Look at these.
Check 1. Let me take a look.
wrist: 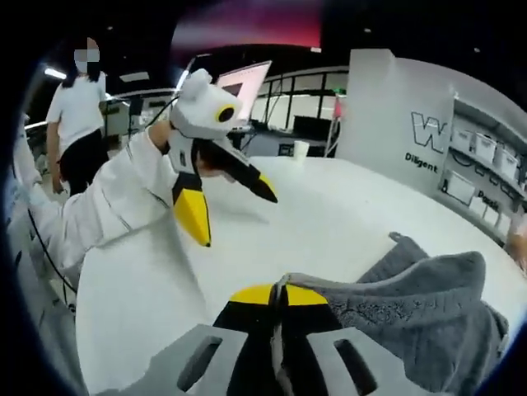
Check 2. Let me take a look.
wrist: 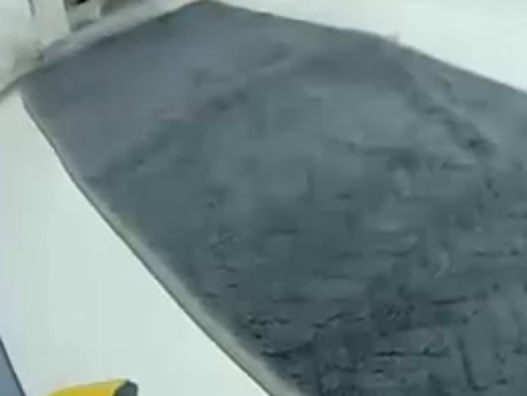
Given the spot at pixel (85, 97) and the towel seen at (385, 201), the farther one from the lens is the spot at pixel (85, 97).
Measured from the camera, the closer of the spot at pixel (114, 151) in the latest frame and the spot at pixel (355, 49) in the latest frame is the spot at pixel (114, 151) in the latest frame.
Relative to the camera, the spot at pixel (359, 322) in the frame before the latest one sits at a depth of 0.11 meters.
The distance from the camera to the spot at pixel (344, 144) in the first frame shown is 2.58 meters.
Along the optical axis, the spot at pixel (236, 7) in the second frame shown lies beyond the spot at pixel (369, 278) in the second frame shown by 0.40 meters.
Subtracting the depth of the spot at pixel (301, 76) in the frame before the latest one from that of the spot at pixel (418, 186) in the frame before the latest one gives -1.78 meters.
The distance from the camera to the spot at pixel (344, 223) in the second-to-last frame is 0.29 meters.
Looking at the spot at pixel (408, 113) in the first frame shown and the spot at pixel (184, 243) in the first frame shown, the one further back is the spot at pixel (408, 113) in the first frame shown.
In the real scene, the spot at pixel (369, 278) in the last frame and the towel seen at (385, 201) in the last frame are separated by 0.06 meters, point to point.
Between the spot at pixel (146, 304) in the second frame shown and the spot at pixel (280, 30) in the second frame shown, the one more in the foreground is the spot at pixel (146, 304) in the second frame shown.
